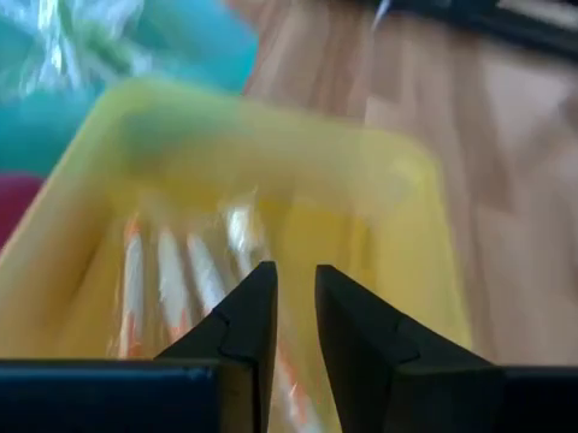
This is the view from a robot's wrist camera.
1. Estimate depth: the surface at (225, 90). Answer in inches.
~10.4 inches
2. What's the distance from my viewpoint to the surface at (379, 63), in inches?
~16.5 inches
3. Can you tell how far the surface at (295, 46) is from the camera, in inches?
~15.9 inches
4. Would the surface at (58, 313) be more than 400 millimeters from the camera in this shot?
no
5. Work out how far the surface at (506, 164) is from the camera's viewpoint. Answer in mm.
~362 millimeters
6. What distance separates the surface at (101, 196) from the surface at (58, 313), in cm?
~6.6 centimeters
